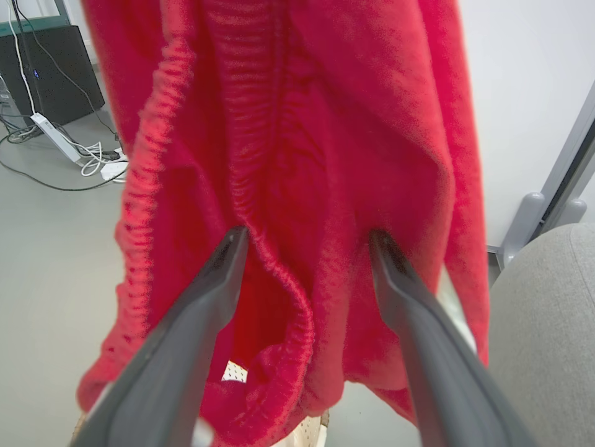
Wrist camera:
Question: Estimate how far the black computer case at (x=49, y=67) lies from the garment at (x=301, y=124) in the physical scene. Report lengths in inches.
Answer: 83.2 inches

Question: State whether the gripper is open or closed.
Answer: Open

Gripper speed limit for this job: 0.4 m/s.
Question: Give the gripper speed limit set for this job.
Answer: 0.4 m/s

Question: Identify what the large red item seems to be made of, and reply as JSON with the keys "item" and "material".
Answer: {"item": "large red item", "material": "soft fabric"}

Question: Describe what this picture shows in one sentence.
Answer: A bunch of red fabric with gathered seams hangs close to the camera between two dark gripper fingers, with a grey floor, cables, a black box-like object and a rounded grey upholstered item behind it.

Question: Please tell me the depth of the black computer case at (x=49, y=67) as seen from the camera. Report lengths in inches.
Answer: 61.9 inches

